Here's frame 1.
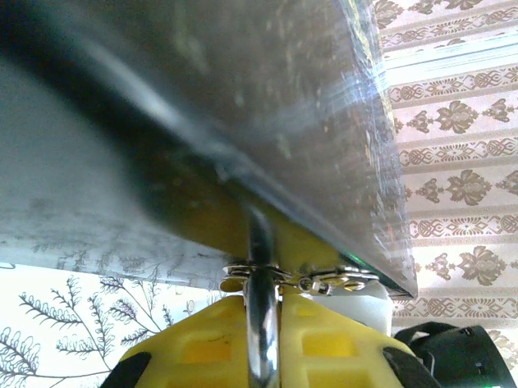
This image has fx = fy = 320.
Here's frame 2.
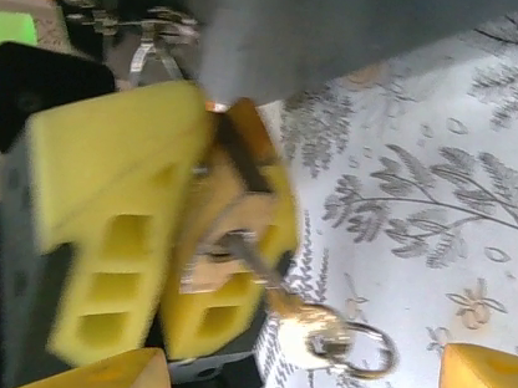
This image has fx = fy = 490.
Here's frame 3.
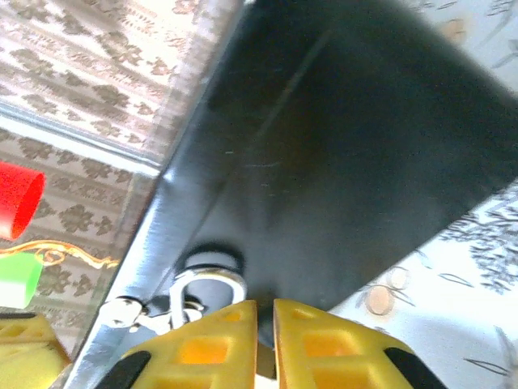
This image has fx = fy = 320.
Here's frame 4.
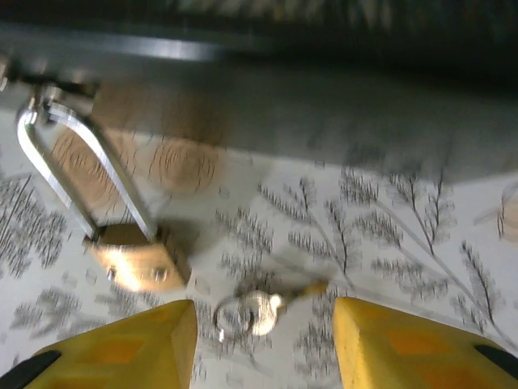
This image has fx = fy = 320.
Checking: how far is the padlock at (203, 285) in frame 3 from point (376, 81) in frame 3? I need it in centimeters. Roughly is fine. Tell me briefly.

About 8 centimetres apart.

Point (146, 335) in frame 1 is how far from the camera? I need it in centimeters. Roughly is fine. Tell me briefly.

15 centimetres from the camera.

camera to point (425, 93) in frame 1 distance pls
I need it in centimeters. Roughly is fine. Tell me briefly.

About 64 centimetres.

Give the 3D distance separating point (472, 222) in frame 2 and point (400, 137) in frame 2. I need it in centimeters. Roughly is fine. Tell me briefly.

I'd say 4 centimetres.

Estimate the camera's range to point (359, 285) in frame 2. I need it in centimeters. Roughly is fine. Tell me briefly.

That's 17 centimetres.

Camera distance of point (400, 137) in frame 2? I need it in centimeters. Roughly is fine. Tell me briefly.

Point (400, 137) in frame 2 sits about 16 centimetres away.

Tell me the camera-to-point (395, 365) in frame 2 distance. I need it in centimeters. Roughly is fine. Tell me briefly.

About 15 centimetres.

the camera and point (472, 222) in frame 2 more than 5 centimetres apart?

yep

